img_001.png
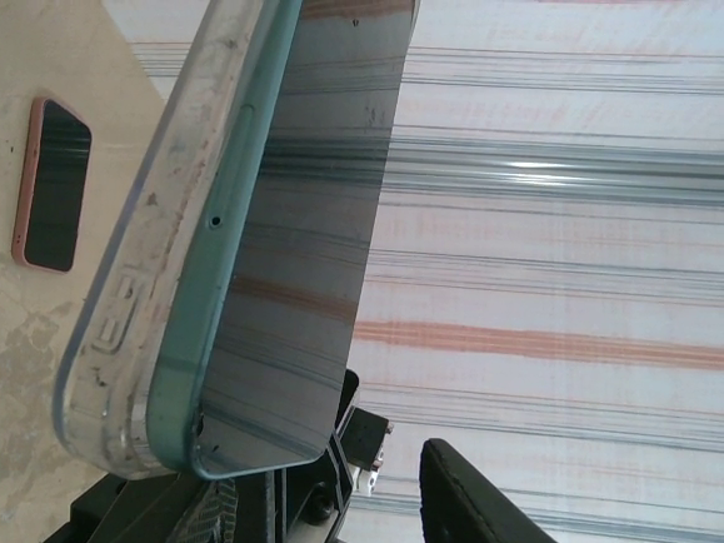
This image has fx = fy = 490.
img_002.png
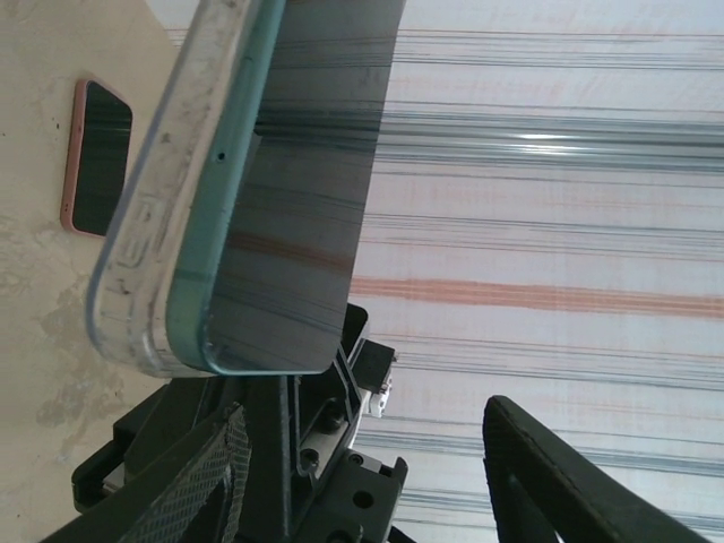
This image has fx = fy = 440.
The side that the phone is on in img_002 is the left.
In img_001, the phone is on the left.
